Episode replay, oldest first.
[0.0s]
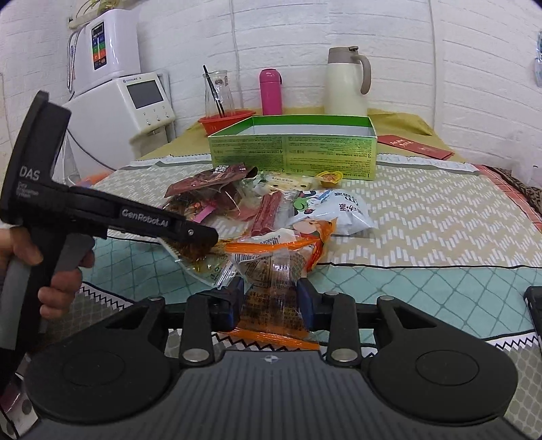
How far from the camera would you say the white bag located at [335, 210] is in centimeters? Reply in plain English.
Around 24.9 centimetres.
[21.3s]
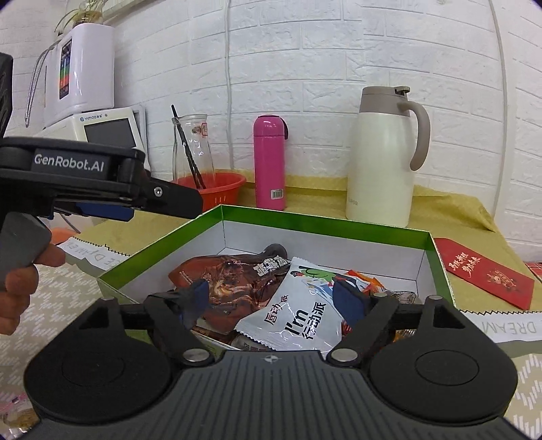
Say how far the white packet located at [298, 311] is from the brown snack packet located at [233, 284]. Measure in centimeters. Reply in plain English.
Roughly 8.2 centimetres in a straight line.
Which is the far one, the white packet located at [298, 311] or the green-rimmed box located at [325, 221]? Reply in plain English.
Looks like the green-rimmed box.
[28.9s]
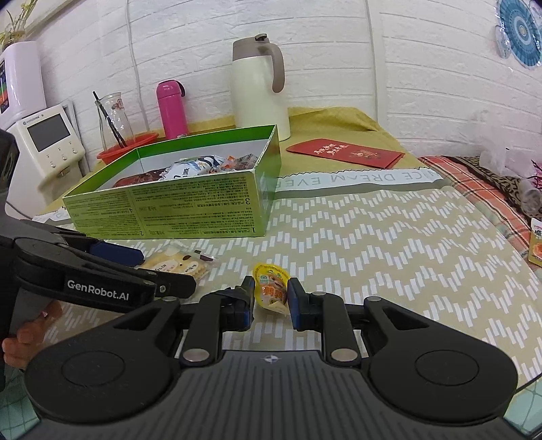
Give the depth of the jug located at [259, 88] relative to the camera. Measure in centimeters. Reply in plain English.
Somewhere near 50.1 centimetres.
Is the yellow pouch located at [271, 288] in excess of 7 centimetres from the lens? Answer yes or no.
Yes.
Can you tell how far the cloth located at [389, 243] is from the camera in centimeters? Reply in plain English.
I'd say 21.3 centimetres.
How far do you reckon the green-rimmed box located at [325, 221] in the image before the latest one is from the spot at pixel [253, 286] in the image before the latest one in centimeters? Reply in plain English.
Roughly 12.0 centimetres.
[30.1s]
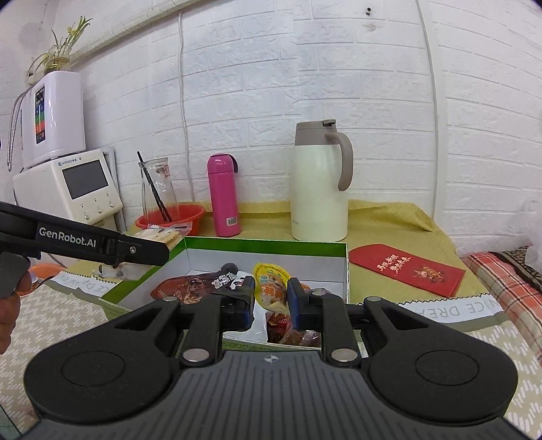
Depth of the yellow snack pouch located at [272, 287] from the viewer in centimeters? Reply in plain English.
The depth is 14.9 centimetres.
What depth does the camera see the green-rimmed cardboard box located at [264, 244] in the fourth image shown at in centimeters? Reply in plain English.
The camera is 39.3 centimetres from the green-rimmed cardboard box located at [264, 244] in the fourth image shown.
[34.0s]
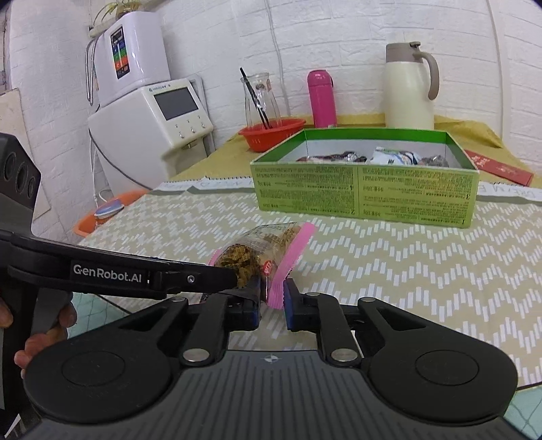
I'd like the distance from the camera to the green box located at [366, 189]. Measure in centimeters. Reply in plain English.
26.7 centimetres or so.
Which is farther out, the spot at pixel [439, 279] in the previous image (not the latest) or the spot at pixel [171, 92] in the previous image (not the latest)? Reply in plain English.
The farther one is the spot at pixel [171, 92] in the previous image (not the latest).
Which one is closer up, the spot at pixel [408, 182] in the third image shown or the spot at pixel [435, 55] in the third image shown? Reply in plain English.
Going with the spot at pixel [408, 182] in the third image shown.
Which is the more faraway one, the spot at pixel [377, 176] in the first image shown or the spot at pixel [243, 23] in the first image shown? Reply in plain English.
The spot at pixel [243, 23] in the first image shown.
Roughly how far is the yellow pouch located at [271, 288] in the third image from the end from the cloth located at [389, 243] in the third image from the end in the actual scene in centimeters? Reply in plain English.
I'd say 12.8 centimetres.
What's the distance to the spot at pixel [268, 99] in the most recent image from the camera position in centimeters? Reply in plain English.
Looks like 61.8 centimetres.
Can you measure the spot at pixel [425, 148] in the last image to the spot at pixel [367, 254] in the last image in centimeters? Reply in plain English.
~28.2 centimetres
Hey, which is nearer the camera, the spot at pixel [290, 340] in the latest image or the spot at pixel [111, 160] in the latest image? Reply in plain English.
It's the spot at pixel [290, 340] in the latest image.
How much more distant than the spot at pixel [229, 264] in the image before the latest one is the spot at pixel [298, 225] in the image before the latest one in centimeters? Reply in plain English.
Roughly 14.5 centimetres farther from the camera.
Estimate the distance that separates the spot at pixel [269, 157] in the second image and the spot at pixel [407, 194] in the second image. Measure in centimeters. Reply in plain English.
Approximately 27.3 centimetres.
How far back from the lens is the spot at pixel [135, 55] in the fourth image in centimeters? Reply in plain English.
It's 59.0 centimetres away.
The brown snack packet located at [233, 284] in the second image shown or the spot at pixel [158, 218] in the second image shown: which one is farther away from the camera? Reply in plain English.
The spot at pixel [158, 218] in the second image shown is the more distant one.
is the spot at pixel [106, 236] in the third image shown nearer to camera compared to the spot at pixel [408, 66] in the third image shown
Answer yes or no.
Yes.
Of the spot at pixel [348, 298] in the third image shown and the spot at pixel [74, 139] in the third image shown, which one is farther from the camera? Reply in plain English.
The spot at pixel [74, 139] in the third image shown, it's more distant.
